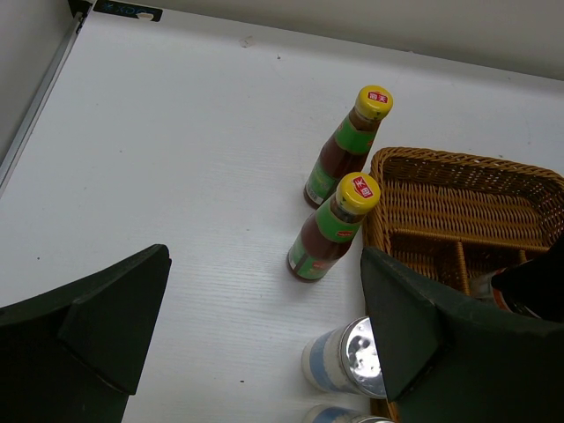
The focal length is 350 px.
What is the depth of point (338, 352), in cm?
26.5
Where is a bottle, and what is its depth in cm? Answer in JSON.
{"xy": [344, 154], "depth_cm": 36.9}
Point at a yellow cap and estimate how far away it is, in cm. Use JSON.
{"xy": [374, 101], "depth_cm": 31.3}
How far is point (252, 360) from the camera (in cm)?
37.9
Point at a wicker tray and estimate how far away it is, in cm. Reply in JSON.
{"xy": [459, 218], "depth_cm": 49.0}
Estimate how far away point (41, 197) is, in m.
0.424
